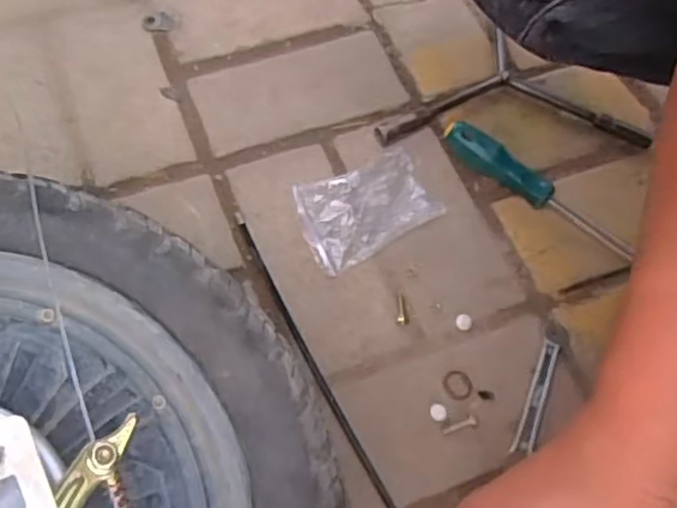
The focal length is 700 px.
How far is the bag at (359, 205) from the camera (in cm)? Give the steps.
Edge pixels: (304, 239), (420, 181)
Real size ≈ 10.4 cm
Size in pixels = √((420 − 304)² + (239 − 181)²) = 130 px
Depth = focal length × real size ÷ size in pixels = 700 × 10.4 ÷ 130 = 56.0 cm
